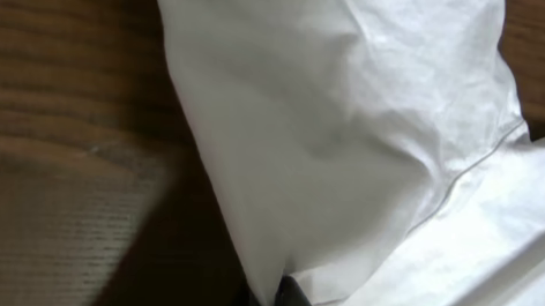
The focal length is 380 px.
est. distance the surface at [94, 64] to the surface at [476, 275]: 23.3 centimeters
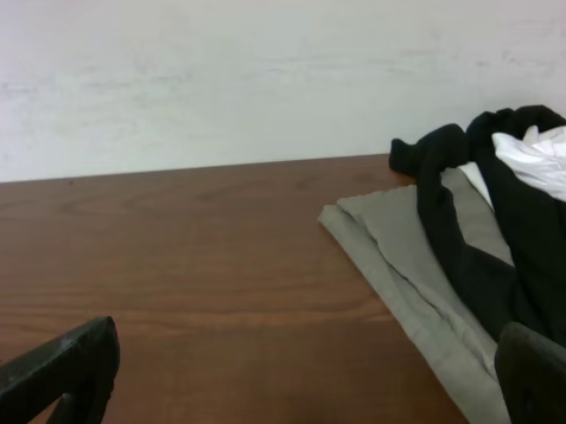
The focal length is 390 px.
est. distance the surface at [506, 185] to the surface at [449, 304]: 19.4 centimeters
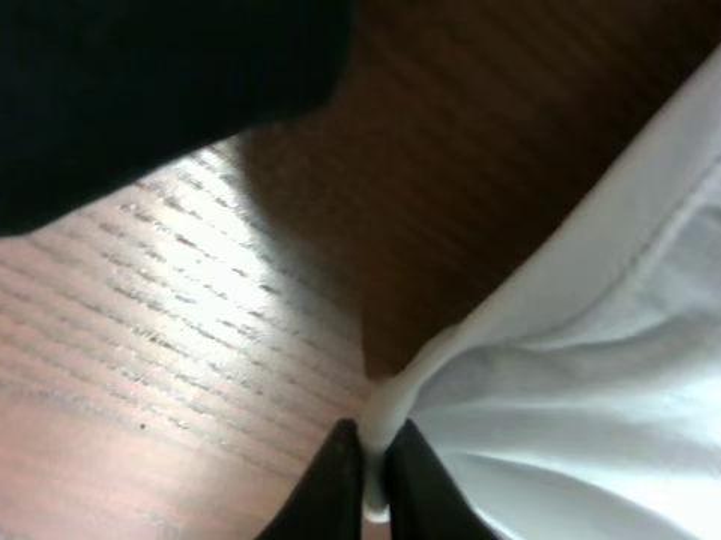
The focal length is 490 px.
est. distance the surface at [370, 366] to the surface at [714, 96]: 8.1 centimeters
